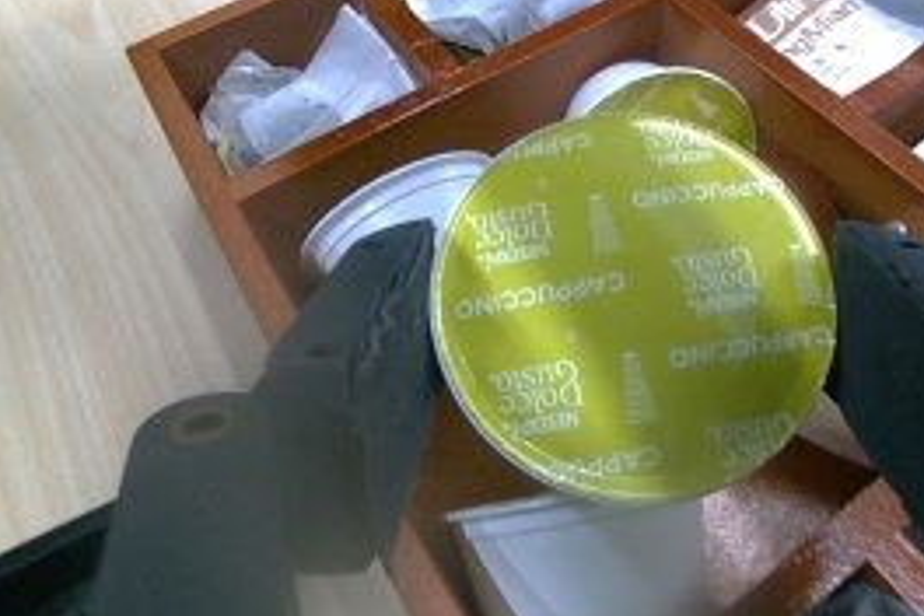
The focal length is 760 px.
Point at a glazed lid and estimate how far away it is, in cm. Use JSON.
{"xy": [635, 313], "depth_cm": 8.4}
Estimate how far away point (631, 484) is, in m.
0.08
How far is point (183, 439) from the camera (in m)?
0.06
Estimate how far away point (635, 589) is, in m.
0.12
